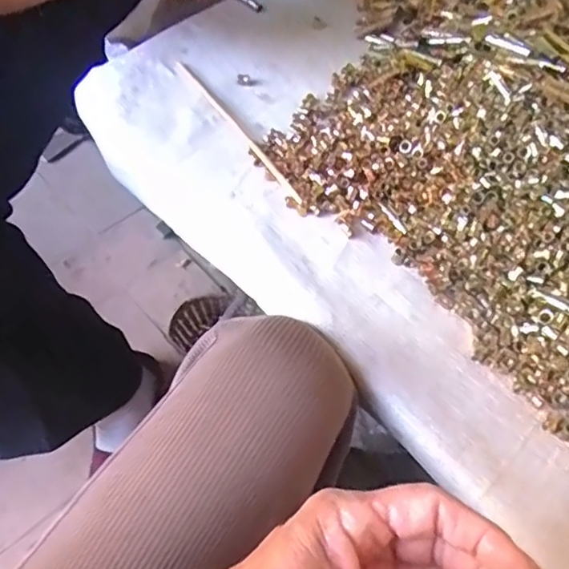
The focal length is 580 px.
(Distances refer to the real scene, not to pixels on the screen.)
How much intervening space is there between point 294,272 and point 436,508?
0.223m

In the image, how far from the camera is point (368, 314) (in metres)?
0.417

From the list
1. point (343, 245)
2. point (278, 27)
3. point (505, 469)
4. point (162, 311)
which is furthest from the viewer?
point (162, 311)

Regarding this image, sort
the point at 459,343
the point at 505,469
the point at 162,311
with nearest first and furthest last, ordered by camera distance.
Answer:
1. the point at 505,469
2. the point at 459,343
3. the point at 162,311

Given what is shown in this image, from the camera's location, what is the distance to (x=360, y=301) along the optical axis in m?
0.423

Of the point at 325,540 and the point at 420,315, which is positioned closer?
the point at 325,540

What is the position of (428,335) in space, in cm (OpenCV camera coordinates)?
(10.1, 3.6, 40.7)

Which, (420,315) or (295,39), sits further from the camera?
(295,39)

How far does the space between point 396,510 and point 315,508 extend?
34 mm

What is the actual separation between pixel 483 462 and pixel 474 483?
0.016m

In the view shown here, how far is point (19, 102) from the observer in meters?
0.621

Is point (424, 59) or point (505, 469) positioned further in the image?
point (424, 59)

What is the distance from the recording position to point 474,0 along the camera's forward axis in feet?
1.913

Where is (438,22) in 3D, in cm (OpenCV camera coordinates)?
(15.0, -25.5, 56.6)

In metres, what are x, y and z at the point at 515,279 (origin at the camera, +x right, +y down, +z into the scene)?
(0.164, -0.004, 0.412)

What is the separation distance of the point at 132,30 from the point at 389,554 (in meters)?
0.615

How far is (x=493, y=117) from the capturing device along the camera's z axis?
0.456 metres

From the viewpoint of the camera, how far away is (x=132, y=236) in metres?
0.978

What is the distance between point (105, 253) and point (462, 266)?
2.270ft

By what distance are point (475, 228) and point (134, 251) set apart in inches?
26.06

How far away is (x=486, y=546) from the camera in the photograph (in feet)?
0.752

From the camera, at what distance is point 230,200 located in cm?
47.1

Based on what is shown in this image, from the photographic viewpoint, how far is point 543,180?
42.8 centimetres
